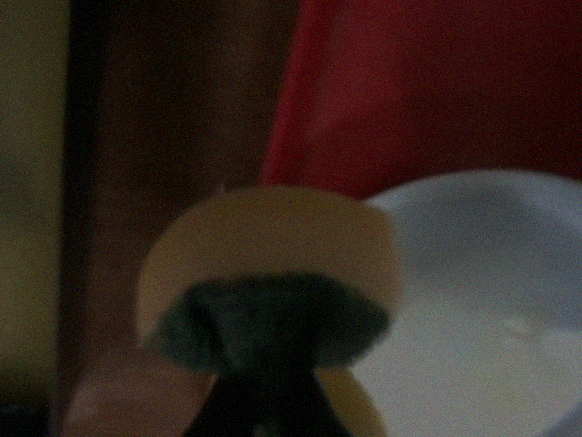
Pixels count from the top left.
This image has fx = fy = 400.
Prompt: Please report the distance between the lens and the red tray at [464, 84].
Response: I'd say 0.153 m.

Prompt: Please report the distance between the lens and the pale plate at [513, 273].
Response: 0.167 m or so.

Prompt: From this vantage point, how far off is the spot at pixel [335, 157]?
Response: Depth: 0.159 m.

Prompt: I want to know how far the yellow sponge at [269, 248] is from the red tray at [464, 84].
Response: About 0.122 m.

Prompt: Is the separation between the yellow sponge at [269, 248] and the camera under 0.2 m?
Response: yes

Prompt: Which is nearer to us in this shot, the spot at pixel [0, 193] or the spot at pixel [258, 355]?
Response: Going with the spot at pixel [258, 355].

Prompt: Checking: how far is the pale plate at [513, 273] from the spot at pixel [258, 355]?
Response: Roughly 0.136 m.

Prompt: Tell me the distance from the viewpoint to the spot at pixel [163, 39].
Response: 0.142 m.

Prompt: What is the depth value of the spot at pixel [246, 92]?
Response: About 0.151 m.

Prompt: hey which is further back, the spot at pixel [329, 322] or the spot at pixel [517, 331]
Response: The spot at pixel [517, 331] is the farther one.

